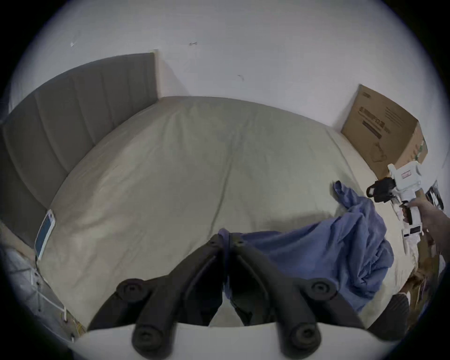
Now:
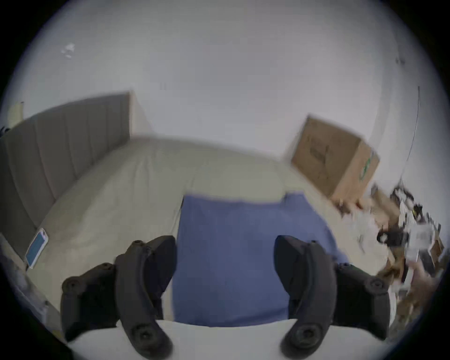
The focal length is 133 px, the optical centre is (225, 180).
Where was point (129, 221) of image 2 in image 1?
[153, 192]
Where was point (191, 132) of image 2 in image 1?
[231, 89]
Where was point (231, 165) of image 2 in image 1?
[281, 127]
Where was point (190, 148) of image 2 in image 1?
[230, 107]
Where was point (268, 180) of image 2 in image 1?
[324, 149]
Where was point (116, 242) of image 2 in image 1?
[132, 225]
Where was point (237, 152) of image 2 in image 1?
[285, 114]
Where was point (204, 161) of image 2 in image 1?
[250, 120]
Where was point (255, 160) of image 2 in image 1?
[304, 126]
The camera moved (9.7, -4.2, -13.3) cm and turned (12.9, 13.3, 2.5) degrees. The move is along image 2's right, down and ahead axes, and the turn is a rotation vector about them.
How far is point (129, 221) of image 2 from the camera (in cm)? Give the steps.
Match in image 1: (153, 192)
Lens distortion: too large to triangulate
Estimated depth ≈ 35.0 cm
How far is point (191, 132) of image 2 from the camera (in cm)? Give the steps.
Match in image 1: (231, 89)
Lens distortion: too large to triangulate
Estimated depth ≈ 100.9 cm
